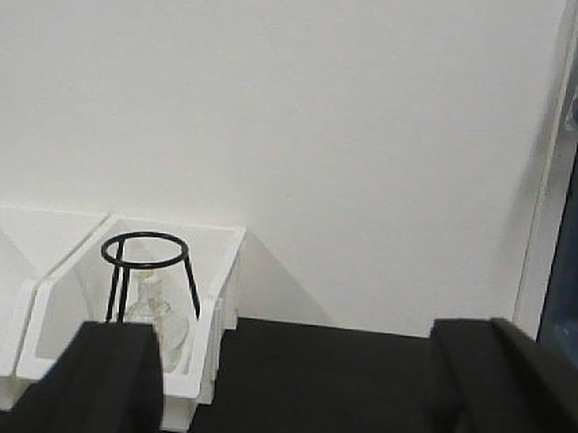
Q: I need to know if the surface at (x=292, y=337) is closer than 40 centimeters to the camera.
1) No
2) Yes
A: 1) No
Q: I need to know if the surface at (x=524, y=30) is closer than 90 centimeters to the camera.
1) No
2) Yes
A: 2) Yes
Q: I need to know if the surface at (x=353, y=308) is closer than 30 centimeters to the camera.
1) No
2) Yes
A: 1) No
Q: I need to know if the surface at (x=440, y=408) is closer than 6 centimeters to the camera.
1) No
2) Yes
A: 1) No
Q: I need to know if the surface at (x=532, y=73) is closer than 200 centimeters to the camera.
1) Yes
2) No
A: 1) Yes
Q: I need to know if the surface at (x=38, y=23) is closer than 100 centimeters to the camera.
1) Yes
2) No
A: 1) Yes
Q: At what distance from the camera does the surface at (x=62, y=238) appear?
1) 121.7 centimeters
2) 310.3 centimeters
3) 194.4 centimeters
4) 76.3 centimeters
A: 4) 76.3 centimeters
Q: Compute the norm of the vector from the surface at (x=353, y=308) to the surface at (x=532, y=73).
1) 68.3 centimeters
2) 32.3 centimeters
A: 2) 32.3 centimeters
